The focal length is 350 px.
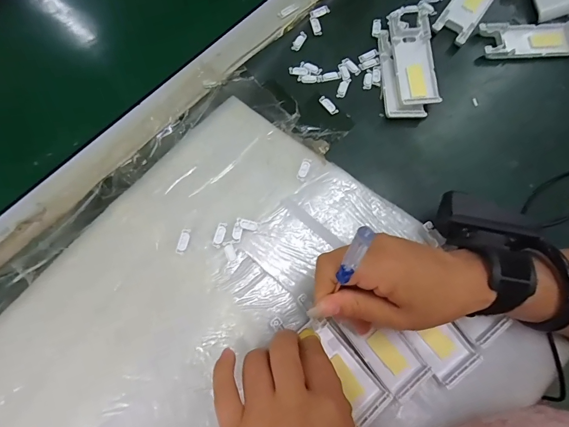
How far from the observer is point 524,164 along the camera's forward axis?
35.5 centimetres

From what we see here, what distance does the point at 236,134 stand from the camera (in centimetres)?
34.4

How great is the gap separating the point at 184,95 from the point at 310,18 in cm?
16.6

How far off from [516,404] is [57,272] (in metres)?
0.412

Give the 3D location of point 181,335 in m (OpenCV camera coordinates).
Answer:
(-0.088, 0.103, 0.297)

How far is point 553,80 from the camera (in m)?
0.378

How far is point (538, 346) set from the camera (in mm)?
300

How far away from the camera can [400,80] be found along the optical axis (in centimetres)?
36.5

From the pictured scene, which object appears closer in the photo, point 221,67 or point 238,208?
point 238,208

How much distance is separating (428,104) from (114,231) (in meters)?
0.332

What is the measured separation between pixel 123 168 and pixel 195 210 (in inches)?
3.36

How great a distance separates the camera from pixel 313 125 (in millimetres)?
362

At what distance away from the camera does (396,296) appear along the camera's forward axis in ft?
0.766

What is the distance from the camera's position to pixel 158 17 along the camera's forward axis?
807 mm

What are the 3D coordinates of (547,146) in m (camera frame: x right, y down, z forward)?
(0.269, -0.069, 0.358)

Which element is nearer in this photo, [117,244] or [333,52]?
[117,244]

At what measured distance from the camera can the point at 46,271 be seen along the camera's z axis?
1.010 feet

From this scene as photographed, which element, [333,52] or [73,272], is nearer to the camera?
[73,272]

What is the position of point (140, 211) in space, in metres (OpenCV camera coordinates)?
(-0.131, -0.001, 0.319)

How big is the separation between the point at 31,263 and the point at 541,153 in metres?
0.498

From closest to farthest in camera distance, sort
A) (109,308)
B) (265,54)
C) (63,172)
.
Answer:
(109,308)
(63,172)
(265,54)

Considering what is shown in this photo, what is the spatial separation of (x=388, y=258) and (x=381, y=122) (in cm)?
17.8

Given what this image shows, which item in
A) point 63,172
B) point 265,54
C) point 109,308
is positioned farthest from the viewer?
point 265,54
